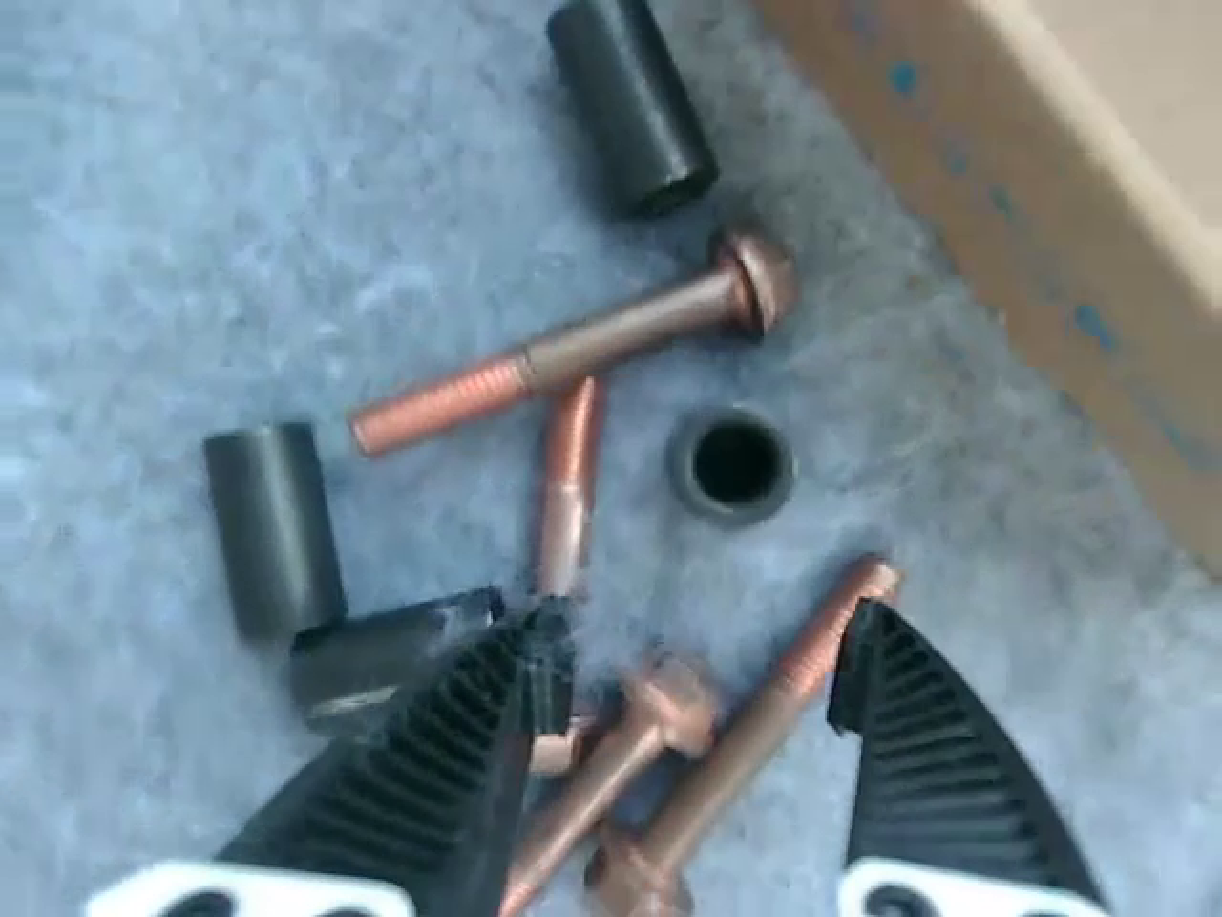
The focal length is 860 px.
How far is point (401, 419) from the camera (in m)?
0.133
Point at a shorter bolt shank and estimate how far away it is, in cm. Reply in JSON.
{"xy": [564, 488], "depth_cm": 14.3}
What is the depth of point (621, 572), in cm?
15.2
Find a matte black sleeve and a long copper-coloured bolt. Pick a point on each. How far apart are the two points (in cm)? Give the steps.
Matte black sleeve: pixel (631, 86), depth: about 13.6 cm
Long copper-coloured bolt: pixel (575, 352), depth: about 13.6 cm
Offset in the image plane: about 4.3 cm
Depth offset = 13.6 - 13.6 = 0.0 cm
Distance = sqrt(offset in the image plane^2 + depth offset^2) = sqrt(4.3^2 + 0.0^2) = 4.3 cm
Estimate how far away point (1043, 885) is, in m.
0.075
